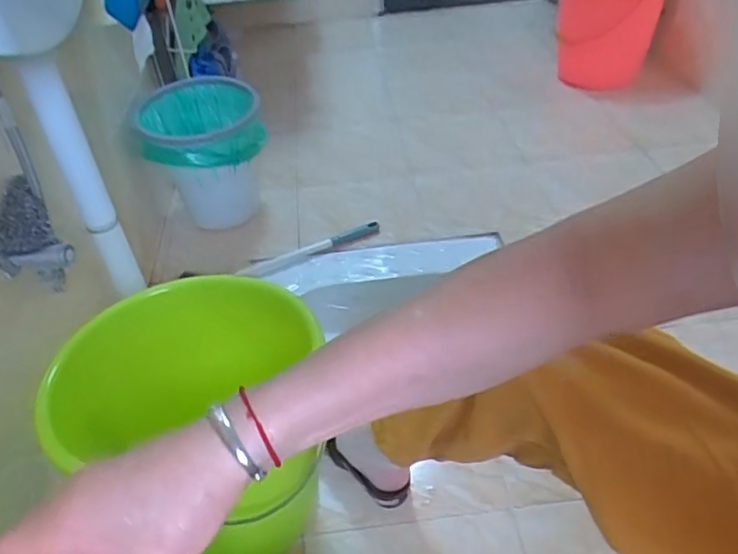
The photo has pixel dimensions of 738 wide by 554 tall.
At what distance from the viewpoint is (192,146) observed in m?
1.14

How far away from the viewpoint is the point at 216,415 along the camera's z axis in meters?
0.31

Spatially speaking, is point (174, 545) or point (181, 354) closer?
point (174, 545)

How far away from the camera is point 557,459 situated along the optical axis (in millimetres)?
532

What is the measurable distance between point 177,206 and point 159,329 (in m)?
0.56

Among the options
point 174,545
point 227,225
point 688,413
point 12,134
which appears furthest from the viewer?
point 227,225

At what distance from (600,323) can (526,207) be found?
113.9 centimetres

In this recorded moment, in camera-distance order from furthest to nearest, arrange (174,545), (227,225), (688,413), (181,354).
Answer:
1. (227,225)
2. (181,354)
3. (688,413)
4. (174,545)

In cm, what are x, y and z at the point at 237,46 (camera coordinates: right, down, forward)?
(-38.2, -67.0, 169.1)

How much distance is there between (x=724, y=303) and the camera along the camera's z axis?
310mm

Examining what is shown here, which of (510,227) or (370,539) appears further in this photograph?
(510,227)

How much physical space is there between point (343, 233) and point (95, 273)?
0.55m

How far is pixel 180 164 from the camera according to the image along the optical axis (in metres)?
1.17

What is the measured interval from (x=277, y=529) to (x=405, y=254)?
629mm

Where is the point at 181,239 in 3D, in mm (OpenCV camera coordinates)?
(-405, -81, 1260)

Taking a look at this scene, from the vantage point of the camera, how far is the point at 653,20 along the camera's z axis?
5.675ft

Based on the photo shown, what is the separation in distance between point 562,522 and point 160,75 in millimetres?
1279

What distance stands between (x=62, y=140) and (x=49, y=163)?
1.74 inches

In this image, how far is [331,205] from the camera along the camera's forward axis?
1.42 metres

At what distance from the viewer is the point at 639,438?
43.2 centimetres

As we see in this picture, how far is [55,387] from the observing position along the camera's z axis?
735 millimetres

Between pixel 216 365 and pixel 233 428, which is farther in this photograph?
pixel 216 365

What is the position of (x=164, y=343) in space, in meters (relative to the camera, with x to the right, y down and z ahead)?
(-0.268, 0.087, 0.766)
